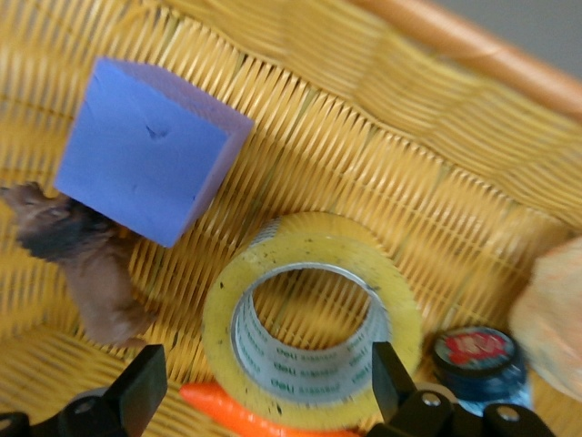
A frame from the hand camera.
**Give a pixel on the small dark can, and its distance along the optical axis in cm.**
(477, 360), 19 centimeters

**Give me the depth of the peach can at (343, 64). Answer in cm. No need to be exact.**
I don't see any peach can in this image.

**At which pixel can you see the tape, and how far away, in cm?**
(311, 322), 22 centimeters

